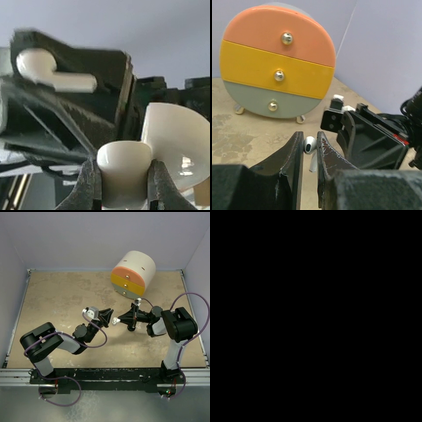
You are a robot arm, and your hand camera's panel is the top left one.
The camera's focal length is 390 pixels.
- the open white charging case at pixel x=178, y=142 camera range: 14 centimetres
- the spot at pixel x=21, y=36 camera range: 16 centimetres
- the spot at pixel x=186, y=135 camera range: 15 centimetres
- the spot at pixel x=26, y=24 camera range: 86 centimetres
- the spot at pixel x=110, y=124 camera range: 22 centimetres
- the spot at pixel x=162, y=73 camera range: 89 centimetres
